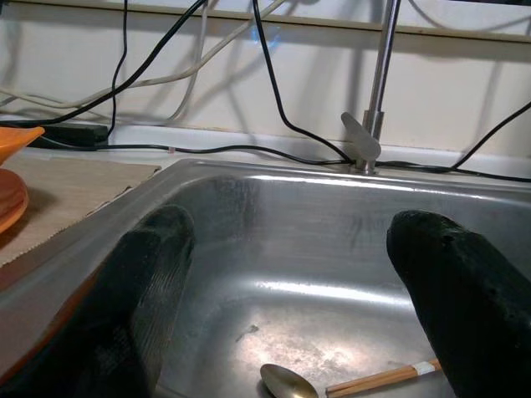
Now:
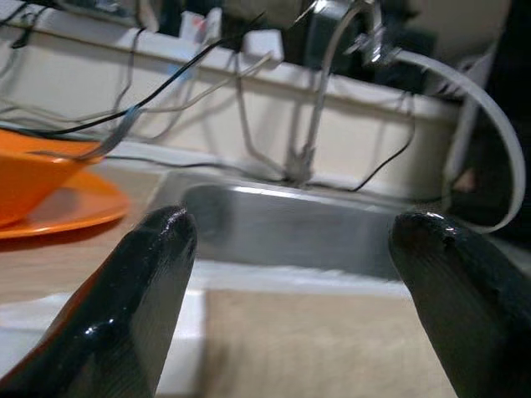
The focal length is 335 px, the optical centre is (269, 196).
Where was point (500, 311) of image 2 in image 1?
on the gripper
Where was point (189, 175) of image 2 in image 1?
[205, 162]
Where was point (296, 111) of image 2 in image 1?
[356, 61]
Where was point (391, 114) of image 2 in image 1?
[512, 48]
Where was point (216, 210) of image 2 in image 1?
[241, 209]
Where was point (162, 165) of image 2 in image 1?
[179, 153]
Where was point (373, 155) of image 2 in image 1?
[480, 116]
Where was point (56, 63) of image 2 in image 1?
[48, 38]
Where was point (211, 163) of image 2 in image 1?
[242, 145]
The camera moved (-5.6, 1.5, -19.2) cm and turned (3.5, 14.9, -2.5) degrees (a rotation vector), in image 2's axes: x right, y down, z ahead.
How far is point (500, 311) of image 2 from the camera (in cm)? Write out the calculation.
In image 1: it moves with the camera, so can't triangulate
Depth ≈ 6.1 cm
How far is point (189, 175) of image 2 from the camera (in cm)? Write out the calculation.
In image 1: (205, 162)
Lens distortion: small
Without the rotation = (205, 162) rotated by (-3.5, -14.9, 2.5) degrees = (110, 176)
Disparity in x = 110 - 189 = -79 px
Pixels from centre = 110 - 269 = -159 px
Depth = (focal length * move right - pixels from centre * move ahead) / disparity = (335 * (-5.6) - (-159) * (-19.2)) / (-79) = (-1876 - 3052.8) / (-79) = -4928.8 / (-79) = 62.4 cm
